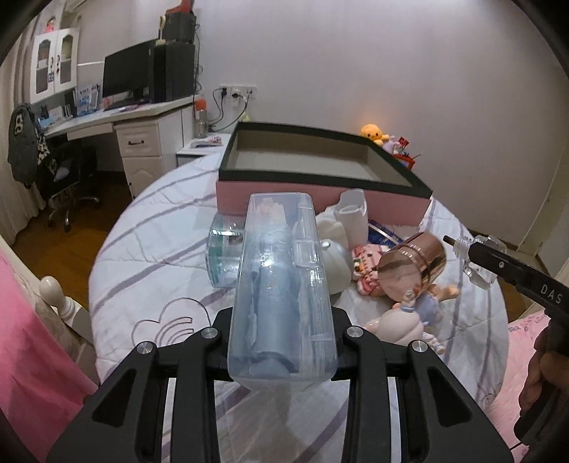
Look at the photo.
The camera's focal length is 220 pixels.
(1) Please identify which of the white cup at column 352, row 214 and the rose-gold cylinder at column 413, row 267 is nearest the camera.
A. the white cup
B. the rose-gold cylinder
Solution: B.
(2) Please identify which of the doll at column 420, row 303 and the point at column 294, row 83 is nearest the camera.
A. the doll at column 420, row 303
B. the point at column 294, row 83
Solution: A.
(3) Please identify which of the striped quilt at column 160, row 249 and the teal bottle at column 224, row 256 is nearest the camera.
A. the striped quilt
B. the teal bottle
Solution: B.
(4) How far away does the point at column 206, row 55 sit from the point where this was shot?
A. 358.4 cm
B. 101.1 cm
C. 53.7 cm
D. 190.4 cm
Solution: B.
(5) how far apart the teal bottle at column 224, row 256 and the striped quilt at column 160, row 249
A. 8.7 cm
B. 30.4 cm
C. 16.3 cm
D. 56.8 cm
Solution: A.
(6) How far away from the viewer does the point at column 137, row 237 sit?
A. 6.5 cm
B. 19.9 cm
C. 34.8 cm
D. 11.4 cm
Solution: B.
